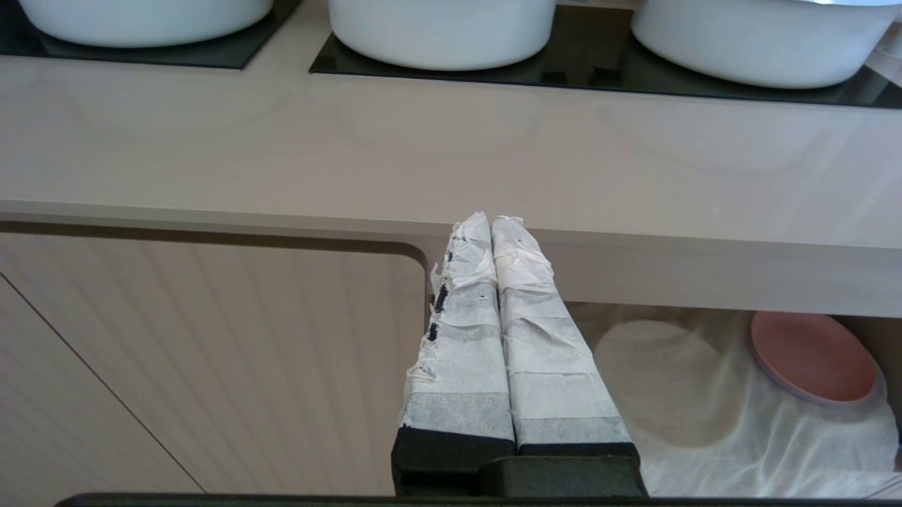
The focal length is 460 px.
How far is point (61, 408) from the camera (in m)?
0.645
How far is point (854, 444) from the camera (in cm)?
74.1
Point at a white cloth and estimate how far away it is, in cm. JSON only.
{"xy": [734, 439], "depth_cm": 71.5}
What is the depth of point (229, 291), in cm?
45.1
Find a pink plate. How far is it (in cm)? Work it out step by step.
Pixel: (812, 354)
Edges: (755, 354), (874, 361)
Apparent size = √((874 - 755)² + (361 - 354)²) = 119 px
Actual size ≈ 20.0 cm
Distance from the camera = focal length · actual size / apparent size = 460 · 20.0 / 119 = 77.3 cm
